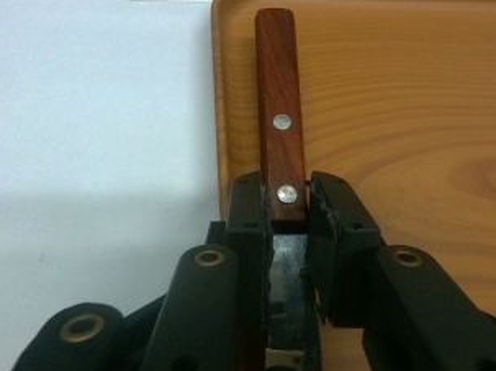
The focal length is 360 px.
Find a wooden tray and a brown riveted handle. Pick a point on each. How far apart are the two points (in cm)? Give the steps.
Wooden tray: at (449, 82), depth: about 16.4 cm
Brown riveted handle: at (275, 41), depth: about 12.2 cm
Gap in the image plane: about 8.3 cm
Depth gap = 16.4 - 12.2 = 4.2 cm
Total distance = sqrt(gap in the image plane^2 + depth gap^2) = sqrt(8.3^2 + 4.2^2) = 9.3 cm
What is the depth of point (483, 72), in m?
0.169
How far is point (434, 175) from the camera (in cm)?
13.8
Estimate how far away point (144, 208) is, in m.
0.124
